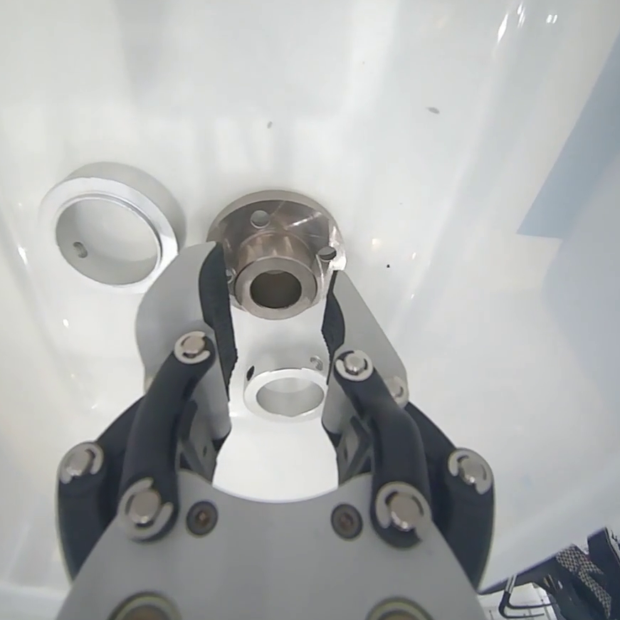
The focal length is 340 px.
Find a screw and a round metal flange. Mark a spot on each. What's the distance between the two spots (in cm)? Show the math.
Screw: at (346, 518), depth ≈ 6.0 cm
Round metal flange: at (282, 246), depth ≈ 12.0 cm
Difference in the image plane ≈ 5.6 cm
Depth difference = 12.0 − 6.0 = 6.0 cm
Straight-line distance = √(difference in the image plane² + depth difference²) = √(5.6² + 6.0²) = 8.2 cm
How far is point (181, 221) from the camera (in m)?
0.131
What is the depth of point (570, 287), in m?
0.156
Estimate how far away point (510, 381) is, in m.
0.200
